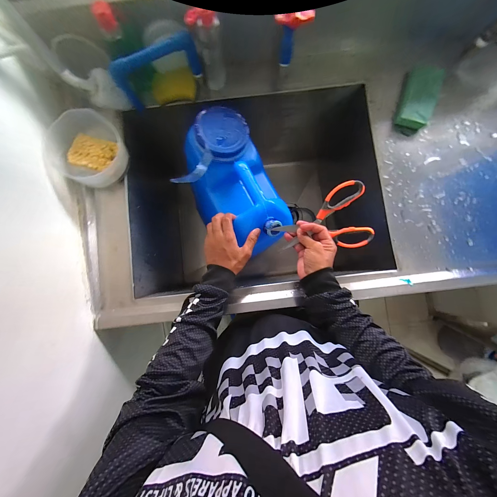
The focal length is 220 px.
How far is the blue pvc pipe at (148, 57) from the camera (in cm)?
47.7
